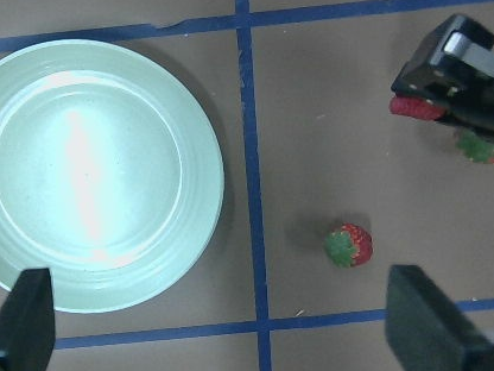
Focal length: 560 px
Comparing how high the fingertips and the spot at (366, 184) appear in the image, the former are lower.
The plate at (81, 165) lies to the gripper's left.
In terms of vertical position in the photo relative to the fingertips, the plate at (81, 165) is further up.
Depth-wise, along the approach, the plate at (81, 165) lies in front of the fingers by 24.3cm.
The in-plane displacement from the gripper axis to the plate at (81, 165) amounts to 8.8cm to the left and 2.9cm down.
